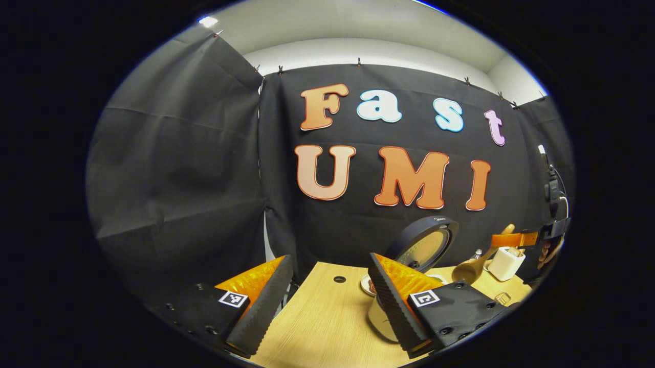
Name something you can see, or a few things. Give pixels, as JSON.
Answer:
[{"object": "wooden spoon", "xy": [470, 270]}]

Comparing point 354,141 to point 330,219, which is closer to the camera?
point 354,141

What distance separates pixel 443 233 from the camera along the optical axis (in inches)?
13.06

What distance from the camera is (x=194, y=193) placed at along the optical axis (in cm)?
47.3

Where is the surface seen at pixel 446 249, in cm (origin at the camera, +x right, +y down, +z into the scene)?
(35.6, 20.8, 34.9)

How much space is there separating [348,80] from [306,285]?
4.031ft

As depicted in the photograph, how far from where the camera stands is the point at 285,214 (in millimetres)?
1005

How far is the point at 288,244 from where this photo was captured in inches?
40.35

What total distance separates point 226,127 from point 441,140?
108.7cm

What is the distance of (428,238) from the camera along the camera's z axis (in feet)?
1.05

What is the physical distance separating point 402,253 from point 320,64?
1238 mm

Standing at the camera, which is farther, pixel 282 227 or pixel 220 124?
pixel 282 227

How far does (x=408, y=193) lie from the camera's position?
2.356 feet

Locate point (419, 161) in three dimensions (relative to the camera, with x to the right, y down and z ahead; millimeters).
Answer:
(458, -140, 699)

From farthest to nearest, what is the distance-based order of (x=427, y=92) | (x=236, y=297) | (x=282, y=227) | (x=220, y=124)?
(x=282, y=227)
(x=427, y=92)
(x=220, y=124)
(x=236, y=297)

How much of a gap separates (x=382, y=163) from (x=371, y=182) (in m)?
0.12

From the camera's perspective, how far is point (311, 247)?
97.3 cm

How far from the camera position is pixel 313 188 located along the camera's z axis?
0.88m
